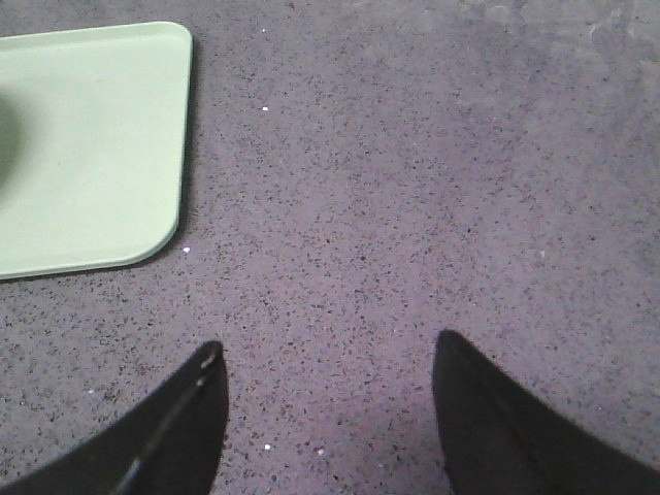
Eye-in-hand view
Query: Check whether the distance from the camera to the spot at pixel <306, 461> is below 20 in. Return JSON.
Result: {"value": true}
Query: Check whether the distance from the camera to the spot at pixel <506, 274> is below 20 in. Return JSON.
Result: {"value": true}
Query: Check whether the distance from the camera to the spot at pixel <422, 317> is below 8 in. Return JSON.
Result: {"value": false}
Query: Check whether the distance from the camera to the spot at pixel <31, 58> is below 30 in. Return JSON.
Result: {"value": true}
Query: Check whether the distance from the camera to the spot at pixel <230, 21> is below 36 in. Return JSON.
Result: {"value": true}
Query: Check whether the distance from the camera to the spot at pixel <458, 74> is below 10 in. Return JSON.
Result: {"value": false}
